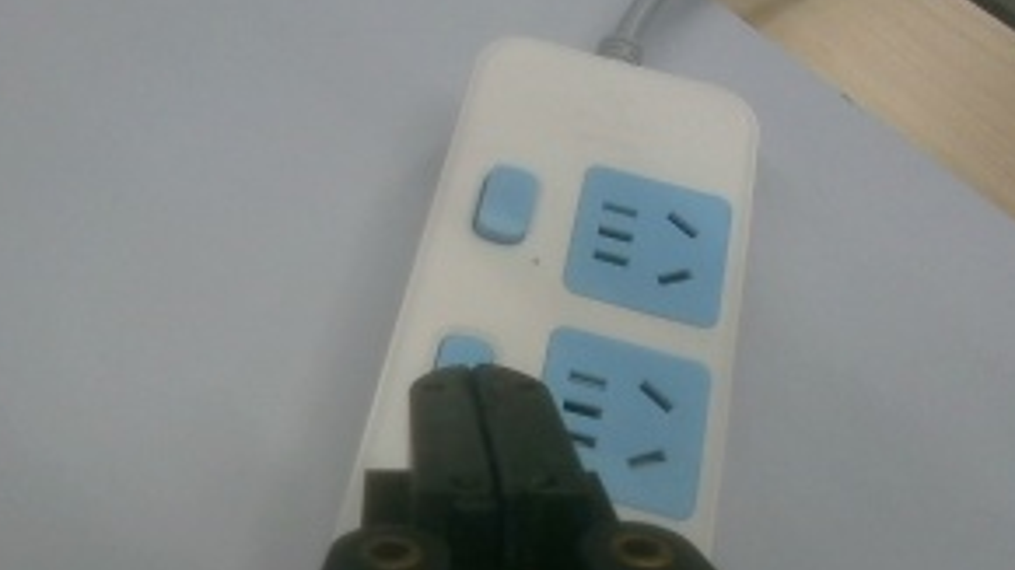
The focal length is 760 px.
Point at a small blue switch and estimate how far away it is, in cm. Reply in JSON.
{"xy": [512, 187], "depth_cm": 17.3}
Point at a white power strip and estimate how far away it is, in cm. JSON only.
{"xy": [579, 274], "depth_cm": 16.8}
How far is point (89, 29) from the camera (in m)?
0.22
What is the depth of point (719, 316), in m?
0.17
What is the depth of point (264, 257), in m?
0.20
